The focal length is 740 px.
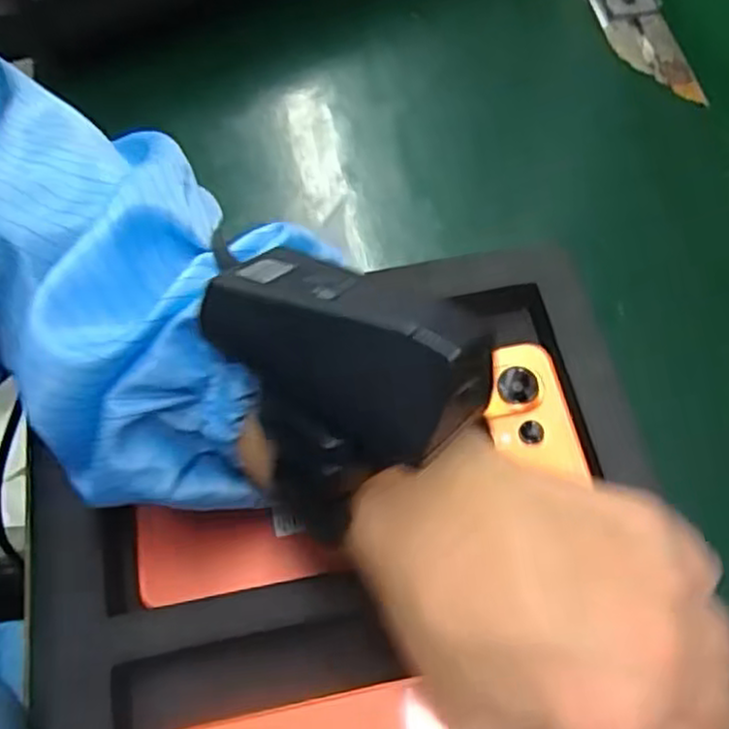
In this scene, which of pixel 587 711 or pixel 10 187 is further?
pixel 10 187

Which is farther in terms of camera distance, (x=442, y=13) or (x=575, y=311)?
(x=442, y=13)

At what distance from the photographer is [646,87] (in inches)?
17.27

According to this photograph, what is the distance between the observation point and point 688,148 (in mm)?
424

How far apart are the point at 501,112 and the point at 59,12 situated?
0.255 meters

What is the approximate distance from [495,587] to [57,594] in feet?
0.520

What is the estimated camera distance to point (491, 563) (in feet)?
0.600

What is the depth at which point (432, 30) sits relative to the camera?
46.2 centimetres

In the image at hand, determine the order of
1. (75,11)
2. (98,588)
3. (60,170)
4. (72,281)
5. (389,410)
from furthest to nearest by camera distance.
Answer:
(75,11) → (98,588) → (60,170) → (72,281) → (389,410)

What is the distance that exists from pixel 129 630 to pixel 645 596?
0.549ft

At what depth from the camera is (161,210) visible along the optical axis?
0.209m

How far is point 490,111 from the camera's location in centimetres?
43.2

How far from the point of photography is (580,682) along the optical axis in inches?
6.63

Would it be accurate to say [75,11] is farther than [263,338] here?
Yes

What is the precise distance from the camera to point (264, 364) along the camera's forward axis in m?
0.177

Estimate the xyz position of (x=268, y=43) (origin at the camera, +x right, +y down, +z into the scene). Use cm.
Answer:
(-5.8, -19.7, 46.6)

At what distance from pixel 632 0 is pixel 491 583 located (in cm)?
42.5

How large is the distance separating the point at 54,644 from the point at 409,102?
338mm

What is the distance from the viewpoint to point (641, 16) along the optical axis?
46.5 cm

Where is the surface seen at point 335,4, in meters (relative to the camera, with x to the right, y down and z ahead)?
(-0.016, -0.221, 0.464)

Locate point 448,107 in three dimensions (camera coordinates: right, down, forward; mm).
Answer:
(50, -149, 433)

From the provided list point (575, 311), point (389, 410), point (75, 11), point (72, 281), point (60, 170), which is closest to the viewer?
point (389, 410)
